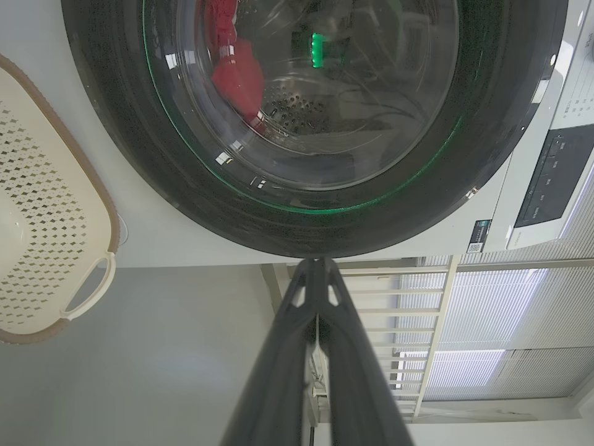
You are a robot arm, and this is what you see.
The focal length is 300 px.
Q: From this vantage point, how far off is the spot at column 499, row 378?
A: 220.6 cm
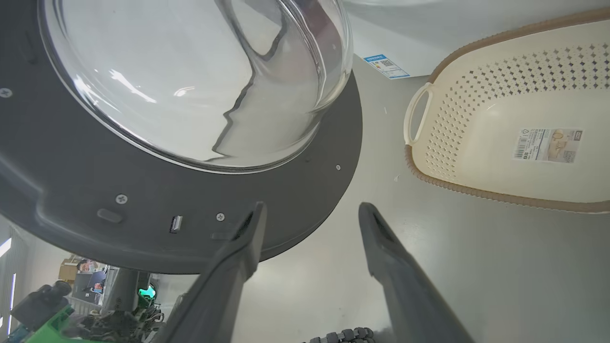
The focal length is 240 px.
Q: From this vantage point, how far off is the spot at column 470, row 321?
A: 39.9 cm
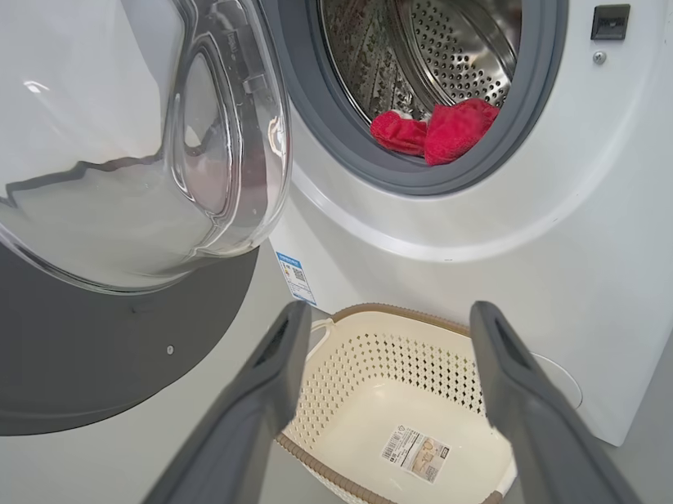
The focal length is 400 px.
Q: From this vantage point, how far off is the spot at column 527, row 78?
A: 30.4 cm
